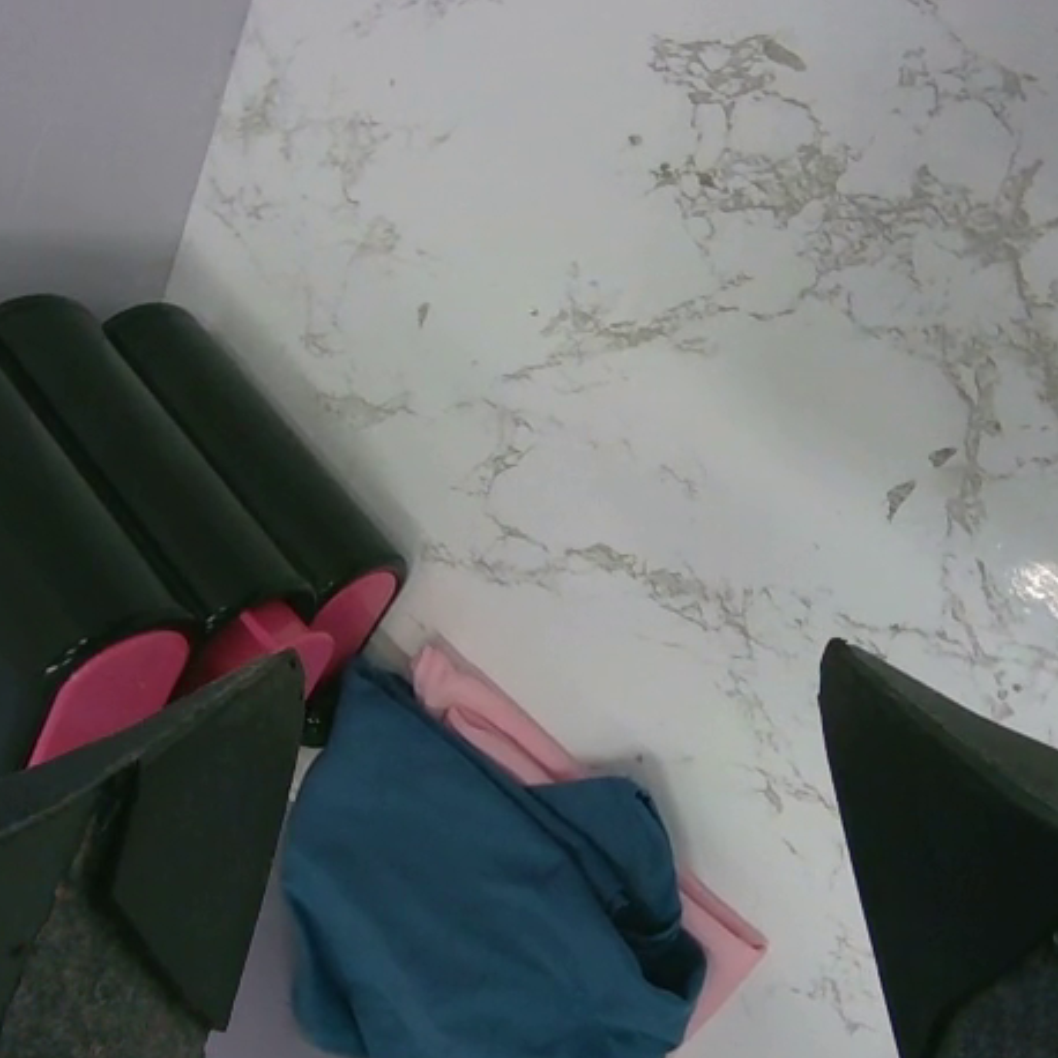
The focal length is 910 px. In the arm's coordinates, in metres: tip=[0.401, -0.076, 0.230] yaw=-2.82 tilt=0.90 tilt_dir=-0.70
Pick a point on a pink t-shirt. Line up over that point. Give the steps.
Pink t-shirt: at (714, 934)
Spot straight below the gripper: (892, 529)
Error right in the image: about -0.063 m
Error up in the image: about -0.175 m
Image right, in the arm's axes = (cos(yaw), sin(yaw)) = (cos(-2.82), sin(-2.82)) = (-0.949, -0.316)
Image up, in the arm's axes = (-sin(yaw), cos(yaw)) = (0.316, -0.949)
Move = error right * image right + error up * image up = -0.063 * (-0.949, -0.316) + (-0.175) * (0.316, -0.949) = (0.004, 0.186) m
New position = tip + move = (0.401, -0.076) + (0.004, 0.186) = (0.405, 0.110) m
Distance to move = sqrt(0.004^2 + 0.186^2) = 0.186 m
Lined up before moving (within 0.02 m)? 0.186 >= 0.02, so no
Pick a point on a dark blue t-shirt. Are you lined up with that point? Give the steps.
Dark blue t-shirt: at (474, 920)
Spot straight below the gripper: (892, 529)
Error right in the image: about -0.173 m
Error up in the image: about -0.191 m
Image right, in the arm's axes = (cos(yaw), sin(yaw)) = (cos(-2.82), sin(-2.82)) = (-0.949, -0.316)
Image up, in the arm's axes = (-sin(yaw), cos(yaw)) = (0.316, -0.949)
Move = error right * image right + error up * image up = -0.173 * (-0.949, -0.316) + (-0.191) * (0.316, -0.949) = (0.104, 0.236) m
New position = tip + move = (0.401, -0.076) + (0.104, 0.236) = (0.505, 0.160) m
Distance to move = sqrt(0.104^2 + 0.236^2) = 0.258 m
Lined up (within 0.02 m)? 0.258 >= 0.02, so no
